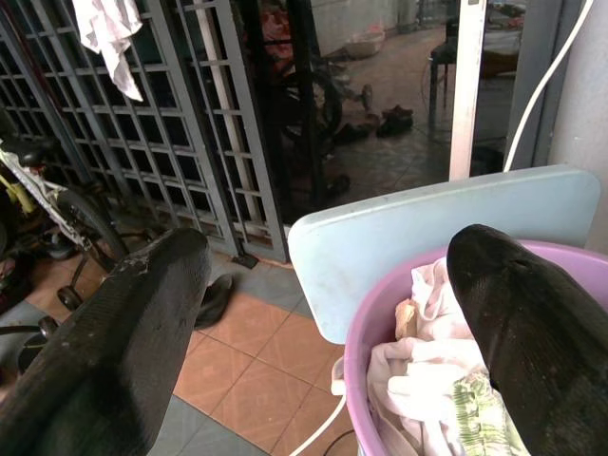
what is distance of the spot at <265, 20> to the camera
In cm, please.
Depth: 102 cm.
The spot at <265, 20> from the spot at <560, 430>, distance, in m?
That's roughly 1.13 m.
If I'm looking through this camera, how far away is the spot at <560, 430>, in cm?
It's 6 cm away.
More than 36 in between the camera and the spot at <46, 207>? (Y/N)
Y.
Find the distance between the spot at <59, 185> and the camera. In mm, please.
Around 1280 mm.
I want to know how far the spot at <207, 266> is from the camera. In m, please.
Estimated at 0.10 m.
